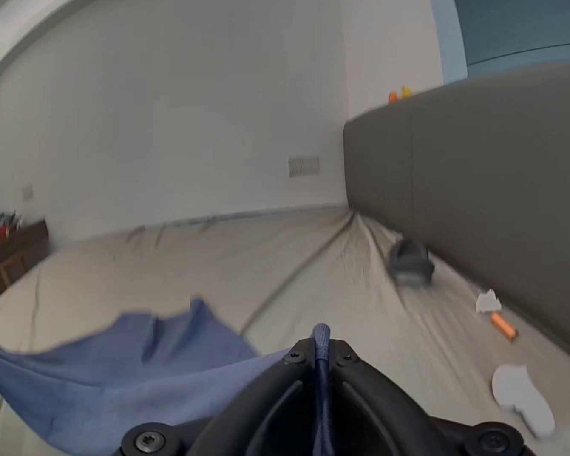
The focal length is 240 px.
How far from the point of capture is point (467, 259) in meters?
0.464

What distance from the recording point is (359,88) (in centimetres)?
110.4

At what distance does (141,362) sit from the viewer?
13.88 inches

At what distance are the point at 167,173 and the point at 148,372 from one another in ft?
4.059

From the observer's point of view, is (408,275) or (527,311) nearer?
(527,311)

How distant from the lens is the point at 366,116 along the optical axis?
3.183ft

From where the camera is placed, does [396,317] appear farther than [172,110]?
No

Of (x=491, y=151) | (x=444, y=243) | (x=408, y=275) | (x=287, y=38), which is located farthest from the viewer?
(x=287, y=38)

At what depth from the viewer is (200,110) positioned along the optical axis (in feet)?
4.109

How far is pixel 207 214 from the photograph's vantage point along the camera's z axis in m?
1.416

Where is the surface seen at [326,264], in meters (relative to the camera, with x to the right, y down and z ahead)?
(0.119, 0.105, 0.682)

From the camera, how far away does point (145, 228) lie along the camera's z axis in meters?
1.381

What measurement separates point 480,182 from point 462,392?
0.423 m

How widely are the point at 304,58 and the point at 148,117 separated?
0.977 metres

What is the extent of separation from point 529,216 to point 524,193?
0.045 m

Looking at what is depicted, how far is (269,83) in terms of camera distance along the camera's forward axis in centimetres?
123.7

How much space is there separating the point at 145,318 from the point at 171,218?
101.4 cm

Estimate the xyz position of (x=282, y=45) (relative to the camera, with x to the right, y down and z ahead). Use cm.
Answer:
(-5.8, -107.2, 117.3)

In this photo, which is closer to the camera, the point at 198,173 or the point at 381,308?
the point at 381,308

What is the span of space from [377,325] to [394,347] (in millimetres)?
66

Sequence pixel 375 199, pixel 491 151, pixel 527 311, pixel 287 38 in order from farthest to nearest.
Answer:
pixel 287 38
pixel 375 199
pixel 491 151
pixel 527 311

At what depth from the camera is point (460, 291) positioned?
1.458 feet

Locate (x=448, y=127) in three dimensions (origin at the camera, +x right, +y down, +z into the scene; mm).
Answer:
(394, -261, 474)
